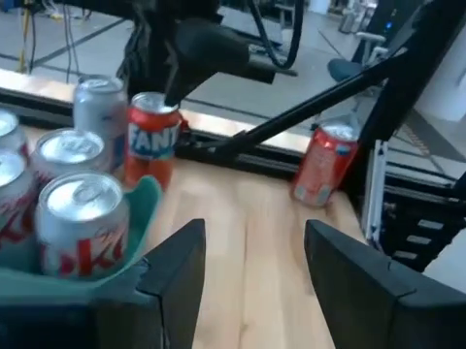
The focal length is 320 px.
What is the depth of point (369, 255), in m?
0.076
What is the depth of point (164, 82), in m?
0.412
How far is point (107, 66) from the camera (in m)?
2.913
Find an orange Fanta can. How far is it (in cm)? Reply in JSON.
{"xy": [152, 137], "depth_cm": 37.5}
